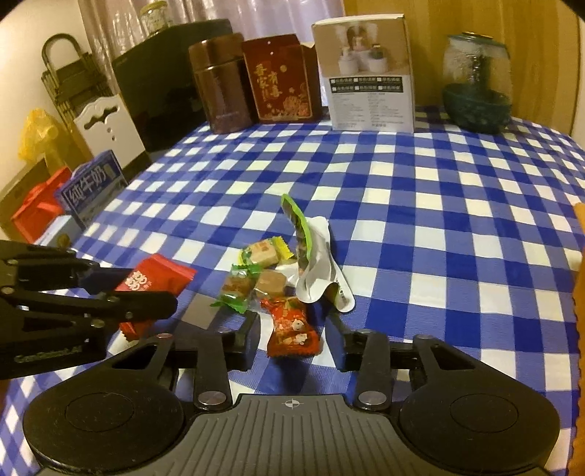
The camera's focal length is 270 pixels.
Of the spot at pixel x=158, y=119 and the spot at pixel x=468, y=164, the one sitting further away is the spot at pixel x=158, y=119.
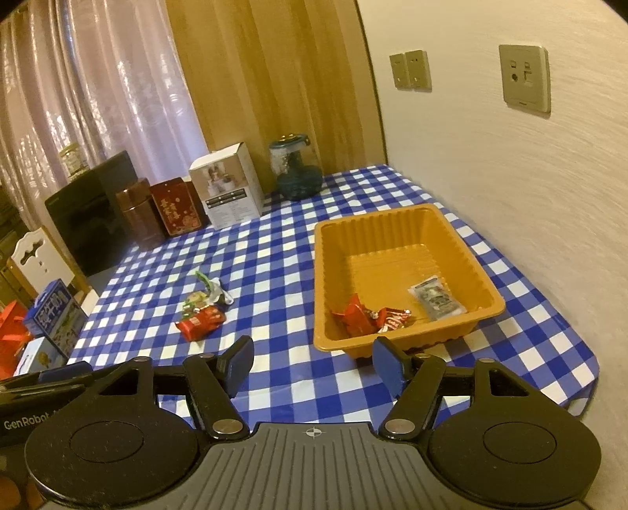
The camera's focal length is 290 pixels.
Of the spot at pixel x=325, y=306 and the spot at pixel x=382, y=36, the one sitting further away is the spot at pixel x=382, y=36.
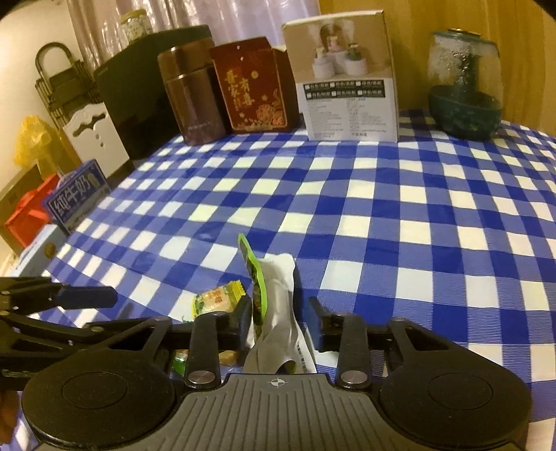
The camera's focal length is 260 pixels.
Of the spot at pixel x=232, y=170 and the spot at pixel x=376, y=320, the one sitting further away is the spot at pixel x=232, y=170.
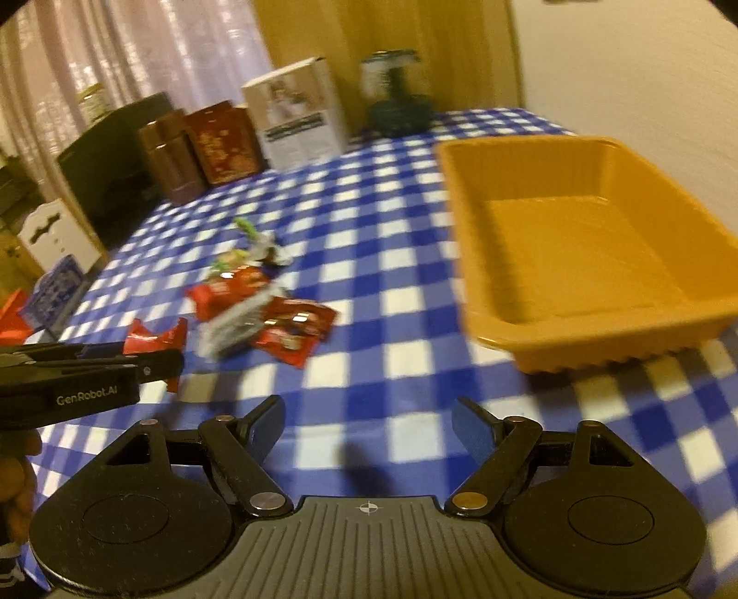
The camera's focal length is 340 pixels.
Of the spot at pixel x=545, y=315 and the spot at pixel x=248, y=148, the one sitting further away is the spot at pixel x=248, y=148.
